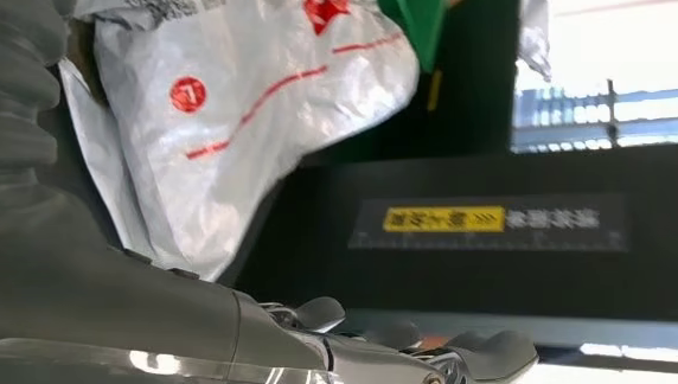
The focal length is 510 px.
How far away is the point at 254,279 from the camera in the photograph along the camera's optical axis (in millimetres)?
406

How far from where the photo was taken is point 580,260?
0.311 metres

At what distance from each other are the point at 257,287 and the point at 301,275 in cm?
3.7

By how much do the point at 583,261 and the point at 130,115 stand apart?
0.287 m

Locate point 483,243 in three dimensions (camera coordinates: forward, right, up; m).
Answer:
(0.347, 0.101, -0.036)

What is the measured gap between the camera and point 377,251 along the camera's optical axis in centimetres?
37.8

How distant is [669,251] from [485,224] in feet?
0.389

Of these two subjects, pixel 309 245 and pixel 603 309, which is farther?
pixel 309 245

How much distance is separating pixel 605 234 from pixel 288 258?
23.2 centimetres

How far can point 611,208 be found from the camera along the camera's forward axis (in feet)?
1.069

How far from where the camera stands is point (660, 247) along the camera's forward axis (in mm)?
295

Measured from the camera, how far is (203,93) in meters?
0.330

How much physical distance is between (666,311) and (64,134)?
0.351 meters

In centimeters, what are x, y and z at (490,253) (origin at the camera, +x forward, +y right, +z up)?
(34.0, 10.4, -4.2)

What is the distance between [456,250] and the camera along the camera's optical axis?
35.2cm

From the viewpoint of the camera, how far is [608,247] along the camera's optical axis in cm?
30.9

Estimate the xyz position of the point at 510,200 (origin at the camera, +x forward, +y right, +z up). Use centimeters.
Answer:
(36.1, 12.5, -0.7)

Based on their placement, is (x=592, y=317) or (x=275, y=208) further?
(x=275, y=208)

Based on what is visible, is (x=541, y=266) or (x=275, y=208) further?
(x=275, y=208)

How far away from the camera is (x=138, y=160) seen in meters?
0.312

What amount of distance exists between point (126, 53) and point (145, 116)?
0.122 ft
